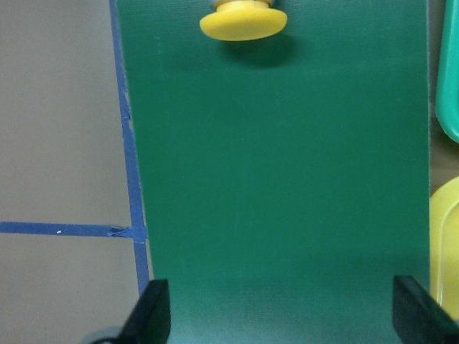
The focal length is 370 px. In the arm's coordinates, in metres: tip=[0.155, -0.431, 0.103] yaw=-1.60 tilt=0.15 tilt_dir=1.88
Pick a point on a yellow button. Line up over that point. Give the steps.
Yellow button: pixel (241, 15)
Going straight down, the gripper lands at: (284, 254)
Gap right in the image ≈ -0.015 m
Gap up in the image ≈ 0.117 m
Image right, in the arm's axes = (cos(yaw), sin(yaw)) = (cos(-1.60), sin(-1.60)) = (-0.029, -1.000)
Image up, in the arm's axes = (-sin(yaw), cos(yaw)) = (1.000, -0.029)
Move = gap right · image right + gap up · image up = -0.015 · (-0.029, -1.000) + 0.117 · (1.000, -0.029) = (0.117, 0.012) m
New position = tip + move = (0.155, -0.431) + (0.117, 0.012) = (0.272, -0.419) m
Length of the move = √(0.117² + 0.012²) = 0.118 m
Lined up before the move (within 0.02 m)? 0.118 ≥ 0.02, so no
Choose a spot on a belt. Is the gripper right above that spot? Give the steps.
Belt: pixel (275, 169)
Going straight down, the gripper lands at: (284, 254)
Gap right in the image ≈ -0.004 m
Gap up in the image ≈ 0.046 m
Image right, in the arm's axes = (cos(yaw), sin(yaw)) = (cos(-1.60), sin(-1.60)) = (-0.029, -1.000)
Image up, in the arm's axes = (-sin(yaw), cos(yaw)) = (1.000, -0.029)
Move = gap right · image right + gap up · image up = -0.004 · (-0.029, -1.000) + 0.046 · (1.000, -0.029) = (0.046, 0.003) m
New position = tip + move = (0.155, -0.431) + (0.046, 0.003) = (0.201, -0.428) m
Length of the move = √(0.046² + 0.003²) = 0.046 m
Lined up (within 0.02 m)? 0.046 ≥ 0.02, so no
